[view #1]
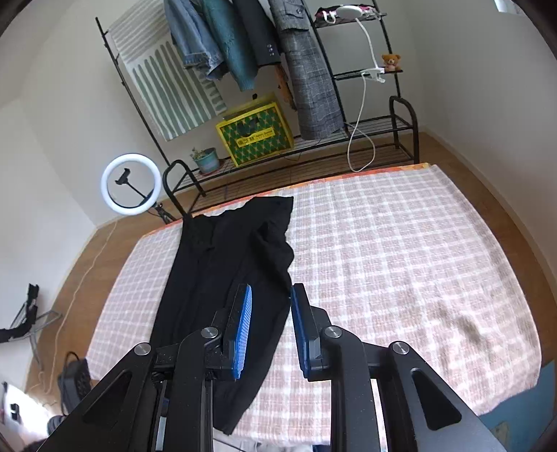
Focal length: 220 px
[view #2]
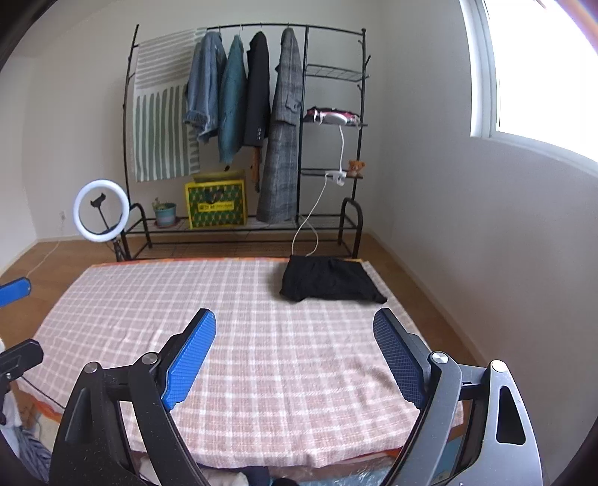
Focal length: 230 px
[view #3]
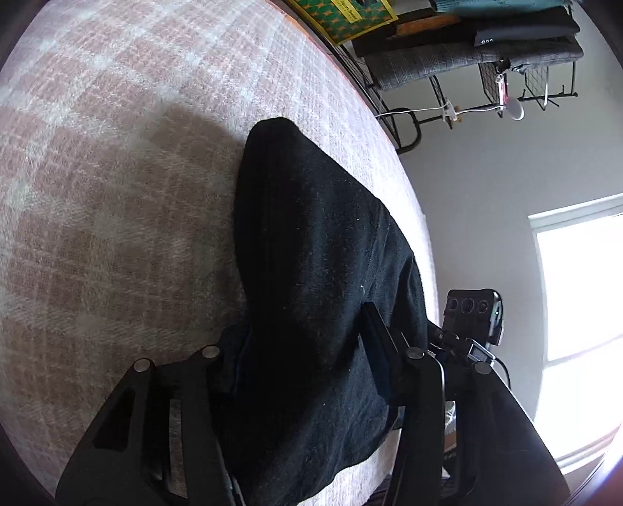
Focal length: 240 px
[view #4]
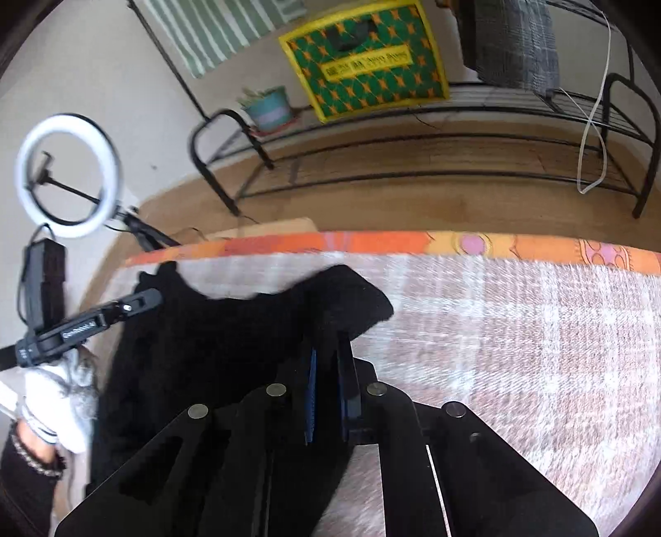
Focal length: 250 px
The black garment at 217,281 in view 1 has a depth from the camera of 486mm.
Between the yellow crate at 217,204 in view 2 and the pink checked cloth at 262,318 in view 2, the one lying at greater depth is the yellow crate.
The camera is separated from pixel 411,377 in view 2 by 66mm.
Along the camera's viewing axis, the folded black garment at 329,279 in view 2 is 637mm out.
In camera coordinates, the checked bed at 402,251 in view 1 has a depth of 391mm.
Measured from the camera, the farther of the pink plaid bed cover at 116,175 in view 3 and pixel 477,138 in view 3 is pixel 477,138 in view 3.
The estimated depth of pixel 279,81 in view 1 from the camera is 862mm.
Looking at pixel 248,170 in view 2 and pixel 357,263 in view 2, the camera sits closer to pixel 357,263 in view 2.
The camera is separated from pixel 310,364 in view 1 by 63mm.
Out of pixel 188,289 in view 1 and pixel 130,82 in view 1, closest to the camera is pixel 188,289 in view 1.
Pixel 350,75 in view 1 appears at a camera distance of 800mm.
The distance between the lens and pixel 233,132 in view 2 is 870mm.
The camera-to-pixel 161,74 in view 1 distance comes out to 844mm.
